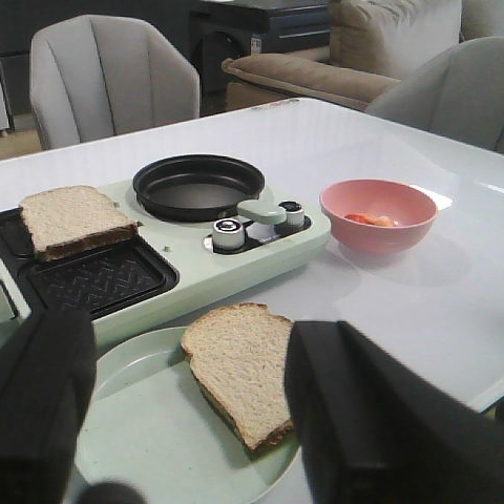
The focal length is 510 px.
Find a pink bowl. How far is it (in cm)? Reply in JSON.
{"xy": [406, 205], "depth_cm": 64.6}
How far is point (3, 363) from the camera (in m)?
0.091
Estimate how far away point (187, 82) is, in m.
1.438
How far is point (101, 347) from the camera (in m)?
0.457
